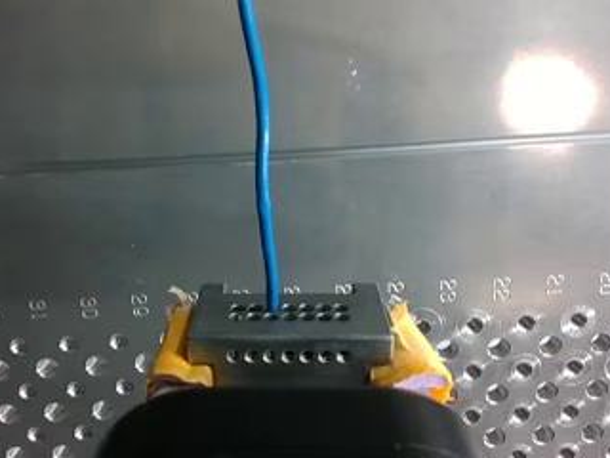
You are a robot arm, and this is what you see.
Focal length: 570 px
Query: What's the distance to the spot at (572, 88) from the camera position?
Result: Approximately 20.6 centimetres.
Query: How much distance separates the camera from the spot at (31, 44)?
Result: The spot at (31, 44) sits about 19.8 centimetres away.
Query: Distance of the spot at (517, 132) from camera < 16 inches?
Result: Yes
